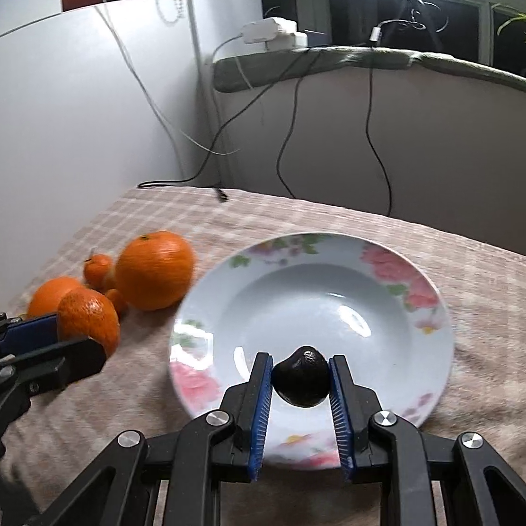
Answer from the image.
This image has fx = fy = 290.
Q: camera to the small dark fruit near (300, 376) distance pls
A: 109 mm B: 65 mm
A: A
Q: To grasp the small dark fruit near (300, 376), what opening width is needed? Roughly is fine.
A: 24 mm
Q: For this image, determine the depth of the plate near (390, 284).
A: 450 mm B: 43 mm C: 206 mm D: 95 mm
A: C
